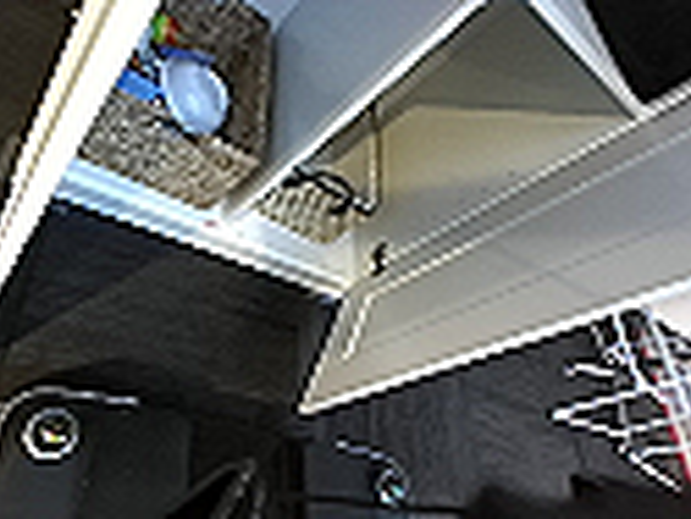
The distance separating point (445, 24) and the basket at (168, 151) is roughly 0.520 m.
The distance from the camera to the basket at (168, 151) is 0.894 m.
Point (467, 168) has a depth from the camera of 1.113 m.
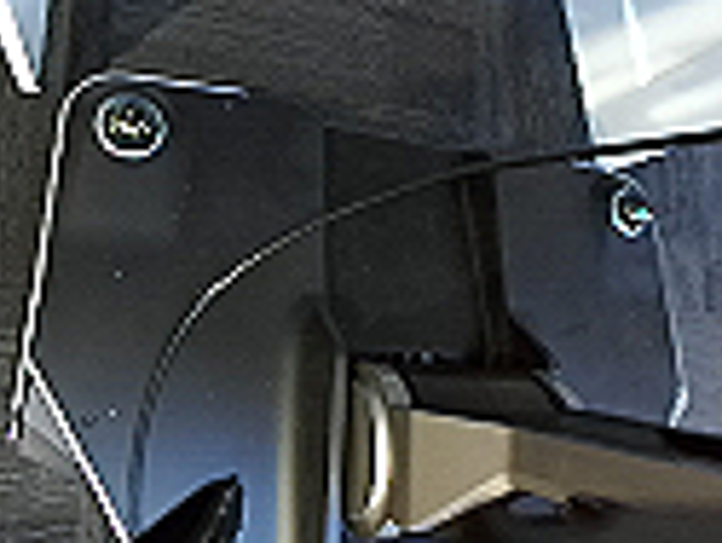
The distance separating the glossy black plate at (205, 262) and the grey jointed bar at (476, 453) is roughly 0.246 m.
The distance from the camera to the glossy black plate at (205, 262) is 0.405 m.
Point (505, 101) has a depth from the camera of 0.948 m.
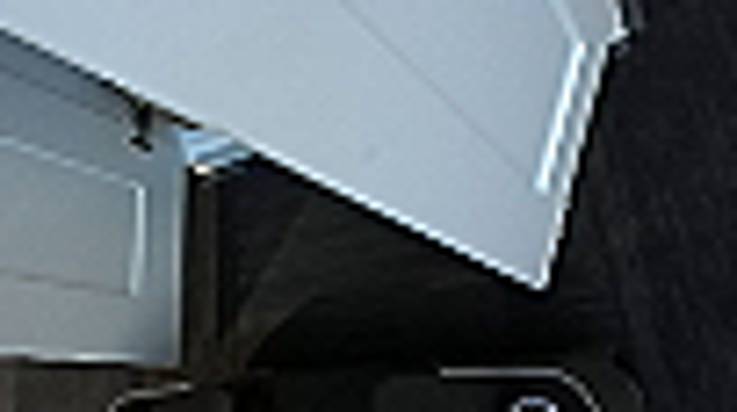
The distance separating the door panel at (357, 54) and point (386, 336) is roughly 0.652 m.
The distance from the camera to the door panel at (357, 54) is 0.411 m.
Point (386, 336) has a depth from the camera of 0.988 m.
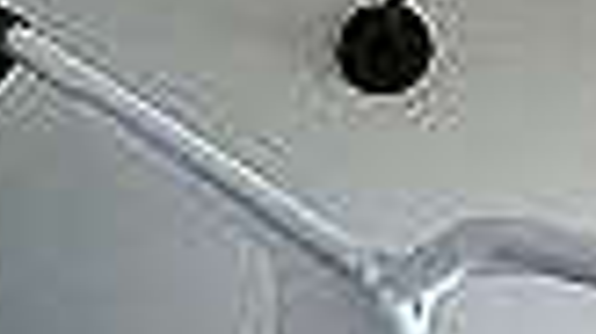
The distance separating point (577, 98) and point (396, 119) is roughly 0.078 m.
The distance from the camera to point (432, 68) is 0.291 m.
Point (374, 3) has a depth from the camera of 0.295 m.
